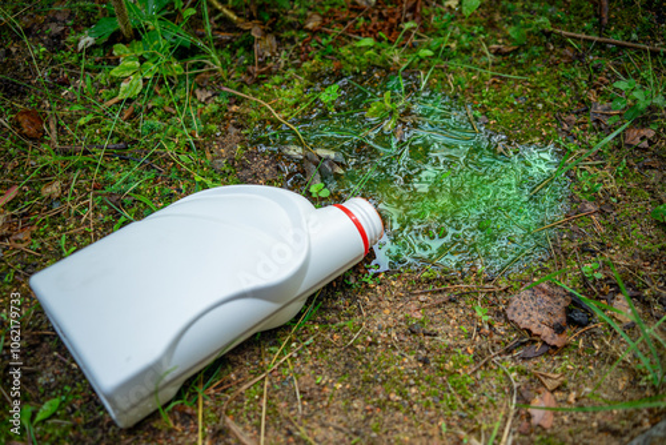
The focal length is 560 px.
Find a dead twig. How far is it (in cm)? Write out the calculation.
Pixel: (461, 287)
Edge pixels: (412, 292), (508, 287)
Span in pixels = sqrt((508 - 412)**2 + (292 - 287)**2) = 96 px
True span ~ 6.6 cm
Distance = focal length * true span / span in pixels = 560 * 6.6 / 96 = 38.5 cm
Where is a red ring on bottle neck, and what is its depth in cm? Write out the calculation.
Pixel: (357, 227)
Edge pixels: (341, 204), (369, 251)
Span in pixels = sqrt((369 - 341)**2 + (251 - 204)**2) = 55 px
True span ~ 3.5 cm
Distance = focal length * true span / span in pixels = 560 * 3.5 / 55 = 35.6 cm
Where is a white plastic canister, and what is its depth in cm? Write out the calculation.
Pixel: (193, 287)
Edge pixels: (65, 343), (372, 207)
Span in pixels = sqrt((372 - 65)**2 + (343 - 207)**2) = 336 px
True span ~ 18.9 cm
Distance = focal length * true span / span in pixels = 560 * 18.9 / 336 = 31.5 cm
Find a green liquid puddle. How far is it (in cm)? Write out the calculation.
Pixel: (437, 179)
Edge pixels: (309, 115), (549, 240)
Span in pixels = sqrt((549 - 309)**2 + (240 - 115)**2) = 271 px
True span ~ 20.6 cm
Distance = focal length * true span / span in pixels = 560 * 20.6 / 271 = 42.6 cm
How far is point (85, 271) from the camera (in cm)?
31.8
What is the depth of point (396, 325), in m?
0.372
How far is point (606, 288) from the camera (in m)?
0.377
